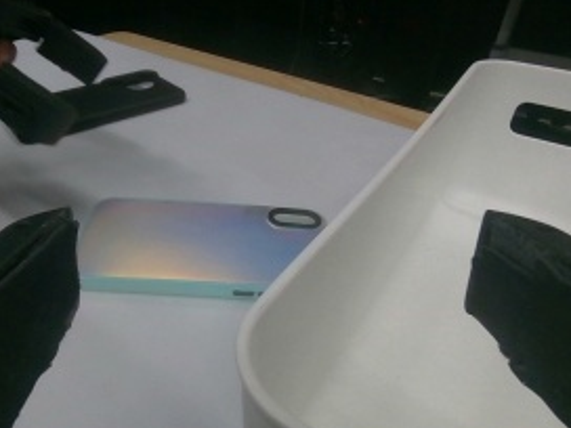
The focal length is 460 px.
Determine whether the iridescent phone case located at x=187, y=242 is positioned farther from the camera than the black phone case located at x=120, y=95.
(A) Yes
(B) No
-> B
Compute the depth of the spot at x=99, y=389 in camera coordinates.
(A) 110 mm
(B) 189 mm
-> B
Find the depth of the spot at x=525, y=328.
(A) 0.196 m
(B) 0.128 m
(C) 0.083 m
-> C
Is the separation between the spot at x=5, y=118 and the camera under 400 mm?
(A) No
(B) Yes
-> B
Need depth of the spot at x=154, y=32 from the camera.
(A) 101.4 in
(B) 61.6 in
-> B
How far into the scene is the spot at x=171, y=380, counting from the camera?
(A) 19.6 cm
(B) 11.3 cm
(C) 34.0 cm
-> A
